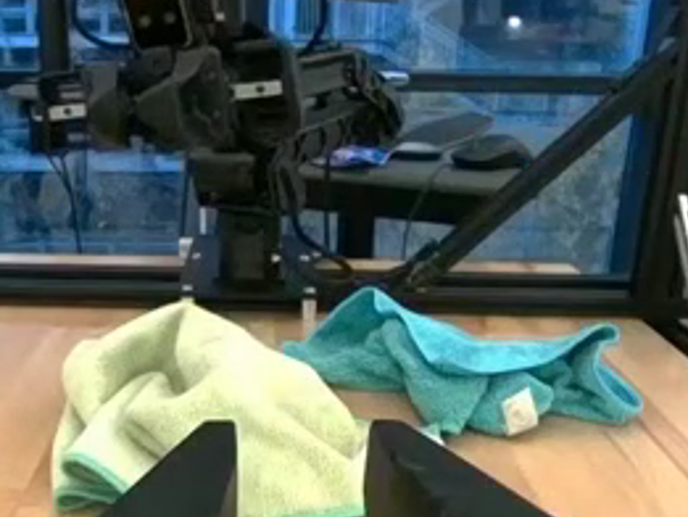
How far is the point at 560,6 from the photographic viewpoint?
3.379m

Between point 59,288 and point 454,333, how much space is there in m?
0.378

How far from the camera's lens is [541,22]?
3.382 metres

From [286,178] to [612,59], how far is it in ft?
9.771

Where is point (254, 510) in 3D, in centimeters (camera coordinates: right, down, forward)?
(-4.4, 12.3, 40.7)

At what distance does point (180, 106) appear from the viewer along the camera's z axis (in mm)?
550

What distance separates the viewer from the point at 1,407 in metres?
0.551

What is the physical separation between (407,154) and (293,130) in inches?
25.71

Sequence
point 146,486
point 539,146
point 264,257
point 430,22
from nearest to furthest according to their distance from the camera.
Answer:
point 146,486 → point 264,257 → point 539,146 → point 430,22

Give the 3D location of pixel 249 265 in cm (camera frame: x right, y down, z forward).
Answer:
(-8.7, 0.6, 76.2)

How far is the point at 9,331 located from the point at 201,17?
0.307 meters

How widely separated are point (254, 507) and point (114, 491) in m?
0.078

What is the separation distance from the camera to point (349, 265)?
908mm

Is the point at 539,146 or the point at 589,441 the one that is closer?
the point at 589,441

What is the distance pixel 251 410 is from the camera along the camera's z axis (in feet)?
1.414

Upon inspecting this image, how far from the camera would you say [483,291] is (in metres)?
0.817

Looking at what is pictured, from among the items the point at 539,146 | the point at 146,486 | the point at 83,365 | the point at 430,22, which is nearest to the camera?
the point at 146,486

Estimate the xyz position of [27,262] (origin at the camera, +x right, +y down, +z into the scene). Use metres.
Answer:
(-0.330, 0.003, 0.857)

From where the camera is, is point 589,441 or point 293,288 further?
point 293,288

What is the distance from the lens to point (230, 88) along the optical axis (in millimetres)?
589

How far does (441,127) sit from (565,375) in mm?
962

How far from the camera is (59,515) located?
43.4 centimetres
